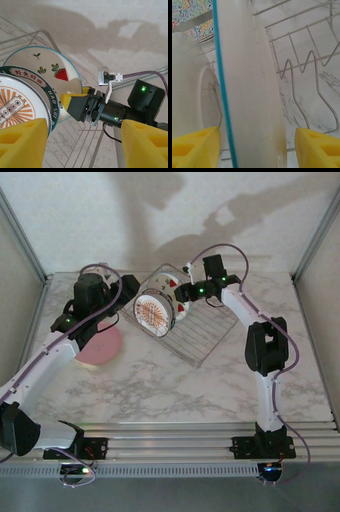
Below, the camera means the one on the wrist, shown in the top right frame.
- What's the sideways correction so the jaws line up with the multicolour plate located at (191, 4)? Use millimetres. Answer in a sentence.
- The lateral offset of the multicolour plate located at (191, 4) from the gripper fingertips is 187 mm to the left.
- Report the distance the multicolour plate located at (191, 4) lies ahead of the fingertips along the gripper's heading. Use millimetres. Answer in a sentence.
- In the pointing direction, the distance still to close between the jaws and the multicolour plate located at (191, 4) is 394 mm.
